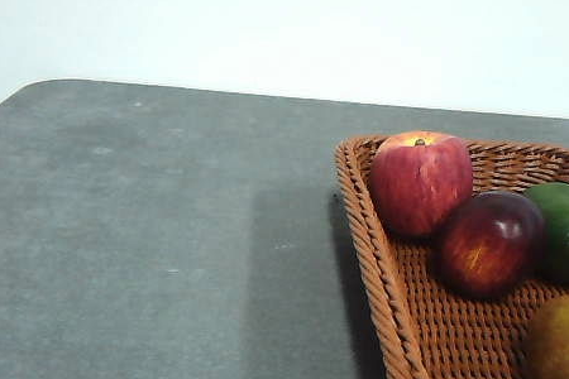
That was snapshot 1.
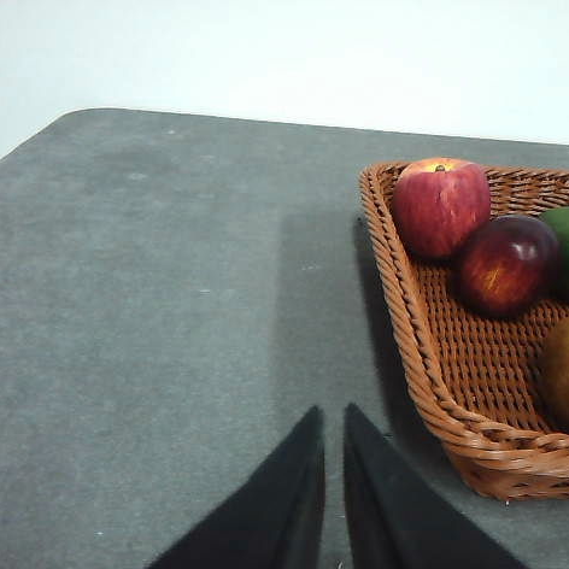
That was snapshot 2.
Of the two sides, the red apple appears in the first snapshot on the right.
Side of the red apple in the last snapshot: right.
